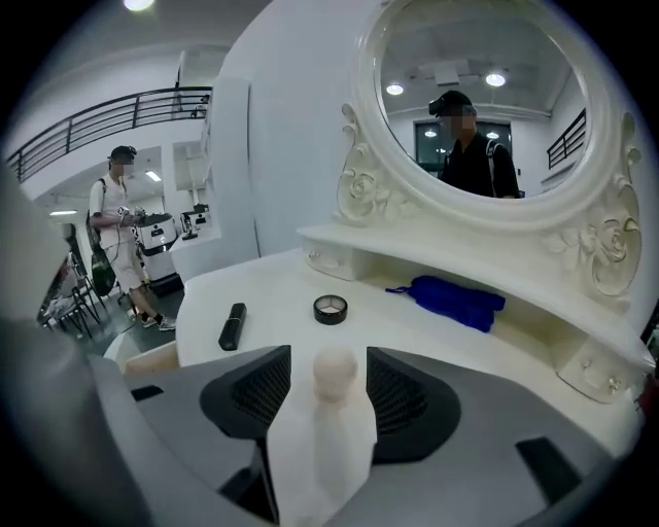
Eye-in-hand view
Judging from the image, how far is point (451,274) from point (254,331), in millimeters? 323 millimeters.
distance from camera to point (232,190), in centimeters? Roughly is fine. 87 centimeters.
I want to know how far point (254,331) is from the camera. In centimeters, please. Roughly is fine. 19 centimeters.
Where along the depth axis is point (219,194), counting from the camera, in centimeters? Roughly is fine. 82 centimeters.
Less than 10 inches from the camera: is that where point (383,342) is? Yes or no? Yes.
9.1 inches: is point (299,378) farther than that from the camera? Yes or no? No.
